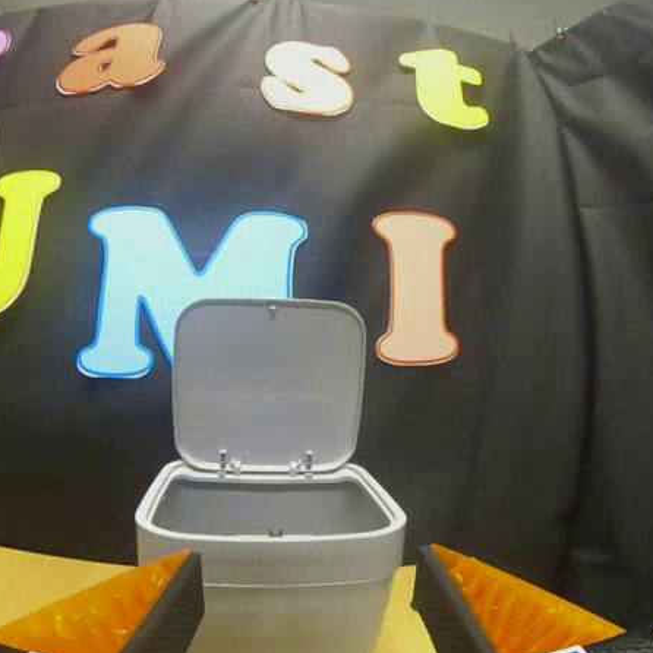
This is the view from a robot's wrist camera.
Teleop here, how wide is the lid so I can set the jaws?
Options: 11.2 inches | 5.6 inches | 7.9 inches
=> 7.9 inches
